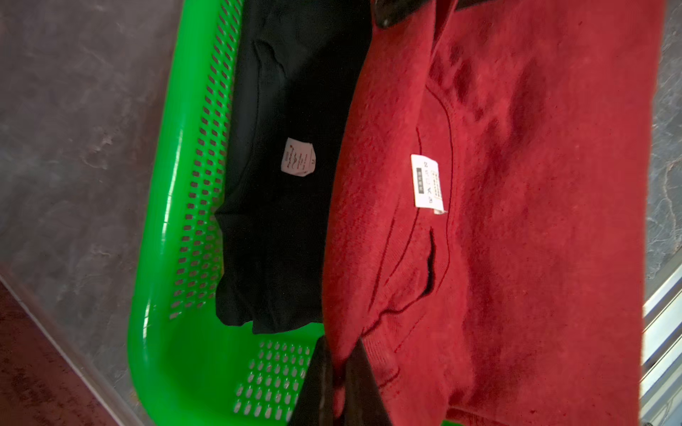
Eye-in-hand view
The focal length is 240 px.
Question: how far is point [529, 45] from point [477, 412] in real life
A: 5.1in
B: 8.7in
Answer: B

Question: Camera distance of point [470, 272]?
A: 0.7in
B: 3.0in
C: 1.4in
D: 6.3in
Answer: D

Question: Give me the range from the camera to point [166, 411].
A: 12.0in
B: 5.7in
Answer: B

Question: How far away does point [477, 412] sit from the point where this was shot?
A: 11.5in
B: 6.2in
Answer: B

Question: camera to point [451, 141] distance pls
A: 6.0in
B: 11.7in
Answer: A

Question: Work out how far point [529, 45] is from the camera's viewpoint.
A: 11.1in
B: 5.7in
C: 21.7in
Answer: B

